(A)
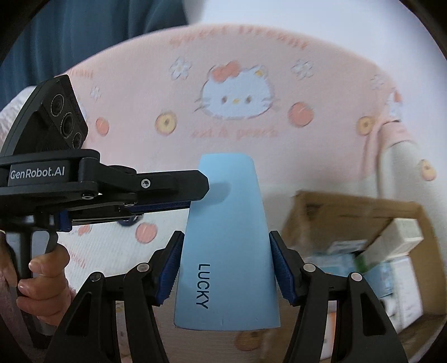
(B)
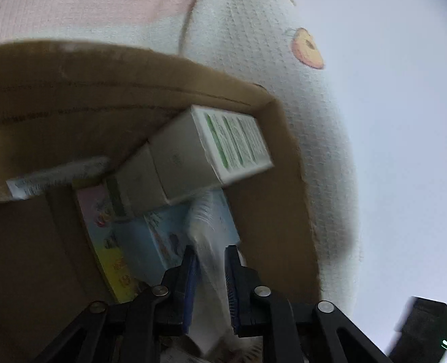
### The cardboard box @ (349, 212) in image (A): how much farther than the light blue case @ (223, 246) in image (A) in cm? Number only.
8.4

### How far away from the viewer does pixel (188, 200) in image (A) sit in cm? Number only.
11.6

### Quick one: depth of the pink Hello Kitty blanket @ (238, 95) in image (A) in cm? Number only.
37.8

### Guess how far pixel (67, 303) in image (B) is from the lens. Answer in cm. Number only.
15.9

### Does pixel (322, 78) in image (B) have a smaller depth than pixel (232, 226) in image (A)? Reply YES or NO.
NO

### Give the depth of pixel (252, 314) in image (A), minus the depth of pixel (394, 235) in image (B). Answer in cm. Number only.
-20.0

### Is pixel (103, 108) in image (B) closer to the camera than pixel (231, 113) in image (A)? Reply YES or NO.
YES

